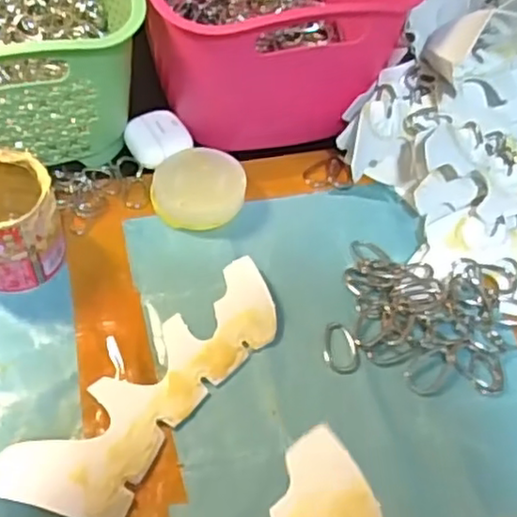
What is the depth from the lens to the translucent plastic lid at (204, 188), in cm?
48.5
